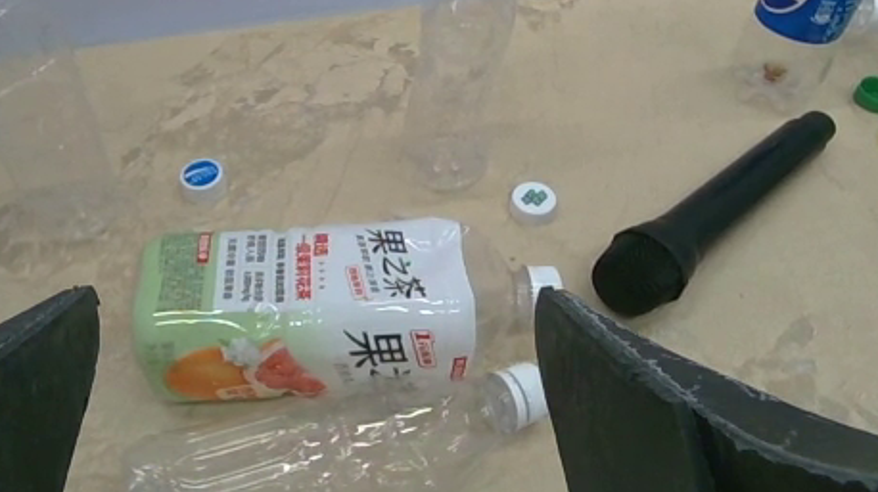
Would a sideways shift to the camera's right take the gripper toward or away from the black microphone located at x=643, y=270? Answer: Toward
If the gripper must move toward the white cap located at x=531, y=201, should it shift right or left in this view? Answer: Right
